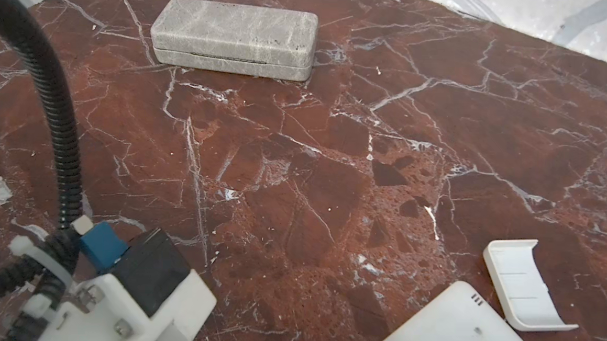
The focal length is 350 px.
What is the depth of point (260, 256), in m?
0.248
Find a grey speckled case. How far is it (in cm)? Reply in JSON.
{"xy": [213, 35], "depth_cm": 33.8}
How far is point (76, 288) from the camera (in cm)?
15.2
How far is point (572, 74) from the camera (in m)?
0.362
